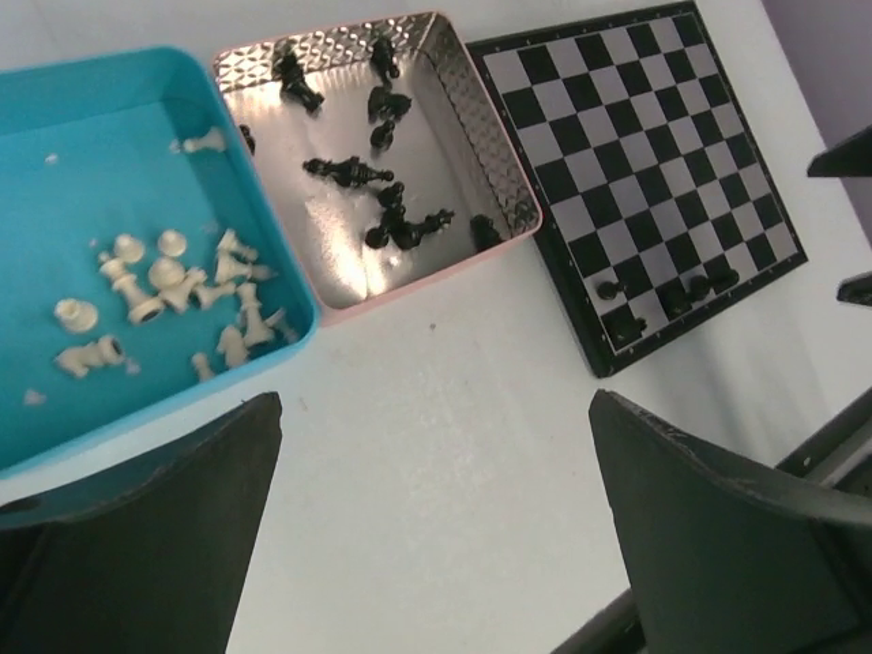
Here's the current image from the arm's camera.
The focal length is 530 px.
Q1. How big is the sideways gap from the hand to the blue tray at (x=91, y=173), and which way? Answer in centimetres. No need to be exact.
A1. Left by 21 centimetres.

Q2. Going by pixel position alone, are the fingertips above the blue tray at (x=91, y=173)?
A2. No.

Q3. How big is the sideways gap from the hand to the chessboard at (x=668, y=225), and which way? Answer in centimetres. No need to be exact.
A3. Right by 20 centimetres.

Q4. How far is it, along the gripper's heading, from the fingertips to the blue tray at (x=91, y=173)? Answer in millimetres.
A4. 192 millimetres.

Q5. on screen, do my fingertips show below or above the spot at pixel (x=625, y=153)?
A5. Below.

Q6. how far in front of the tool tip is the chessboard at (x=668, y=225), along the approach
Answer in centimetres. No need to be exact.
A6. 28 centimetres.

